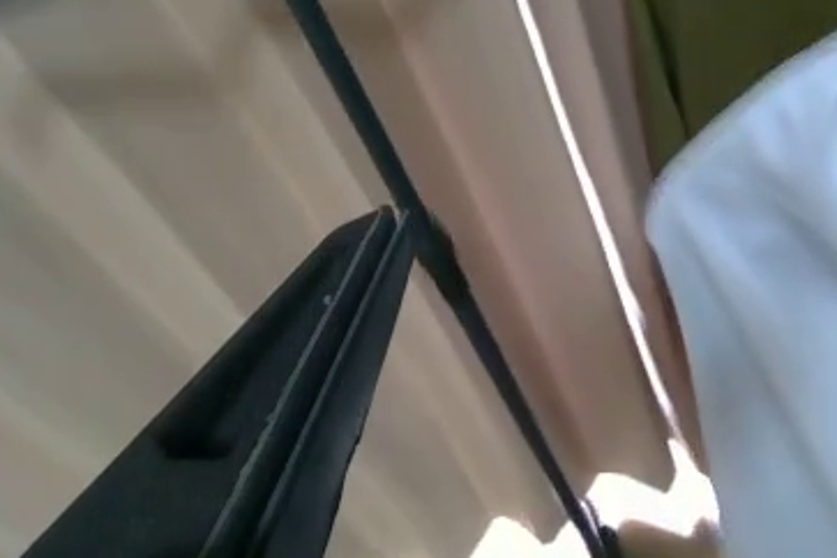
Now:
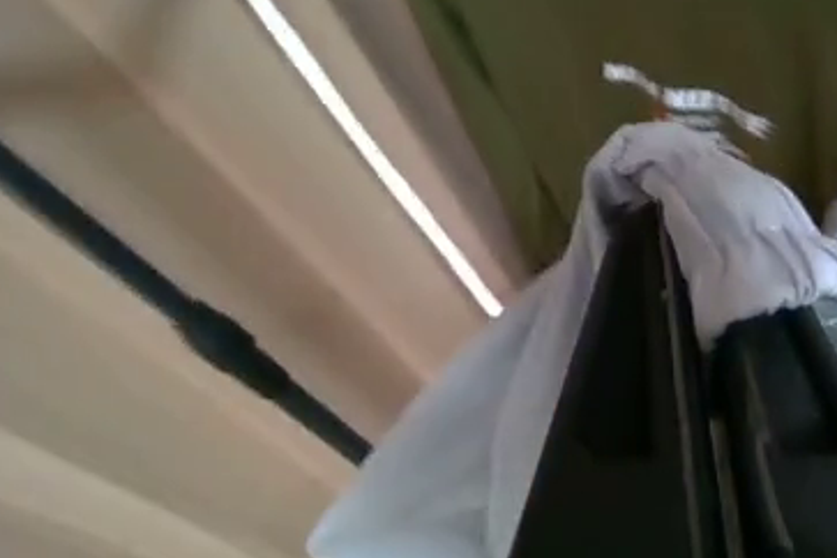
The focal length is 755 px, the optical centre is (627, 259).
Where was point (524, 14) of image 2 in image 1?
[729, 34]
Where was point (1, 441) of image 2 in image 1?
[215, 302]
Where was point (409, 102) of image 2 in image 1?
[608, 91]
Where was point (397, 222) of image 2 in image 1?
[567, 194]
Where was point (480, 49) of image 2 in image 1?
[680, 58]
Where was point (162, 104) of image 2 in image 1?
[414, 53]
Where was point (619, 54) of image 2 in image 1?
hidden
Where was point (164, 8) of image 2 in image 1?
out of view
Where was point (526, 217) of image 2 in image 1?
hidden
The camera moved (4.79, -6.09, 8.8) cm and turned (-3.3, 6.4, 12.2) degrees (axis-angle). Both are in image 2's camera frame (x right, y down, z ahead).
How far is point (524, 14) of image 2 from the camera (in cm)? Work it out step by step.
Match in image 1: (729, 34)
Lens distortion: small
Without the rotation = (729, 34) rotated by (3.3, -6.4, -12.2) degrees = (591, -20)
Shift in x = 591 − 524 = 67 px
Pixels from centre = 591 − 627 = -36 px
Depth = (focal length × move right − pixels from centre × move ahead) / shift = (755 × 4.79 − (-36) × 8.8) / 67 = (3616.45 − (-316.8)) / 67 = 3933.25 / 67 = 58.7 cm
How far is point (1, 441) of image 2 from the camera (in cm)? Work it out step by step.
Match in image 1: (215, 302)
Lens distortion: too large to triangulate
Estimated depth ≈ 67.0 cm
